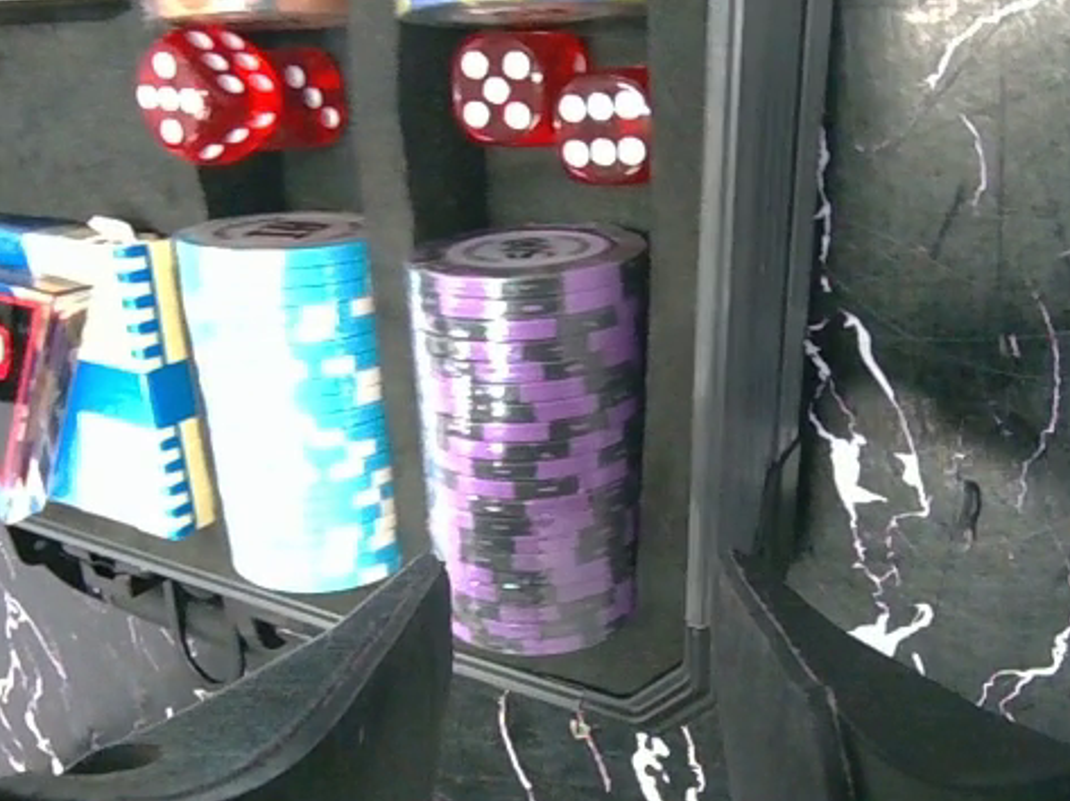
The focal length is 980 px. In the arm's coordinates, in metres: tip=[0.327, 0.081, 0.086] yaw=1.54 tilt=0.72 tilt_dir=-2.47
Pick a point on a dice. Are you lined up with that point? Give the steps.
Dice: at (516, 69)
Going straight down, the gripper lands at: (668, 497)
Error right in the picture ≈ -0.030 m
Error up in the picture ≈ 0.072 m
Picture right, in the arm's axes = (cos(yaw), sin(yaw)) = (cos(1.54), sin(1.54)) = (0.031, 1.000)
Picture up, in the arm's axes = (-sin(yaw), cos(yaw)) = (-1.000, 0.031)
Move = error right × picture right + error up × picture up = -0.030 × (0.031, 1.000) + 0.072 × (-1.000, 0.031) = (-0.073, -0.028) m
New position = tip + move = (0.327, 0.081) + (-0.073, -0.028) = (0.254, 0.053) m
Distance to move = √((-0.073)² + (-0.028)²) = 0.078 m
Lined up (within 0.02 m)? 0.078 ≥ 0.02, so no
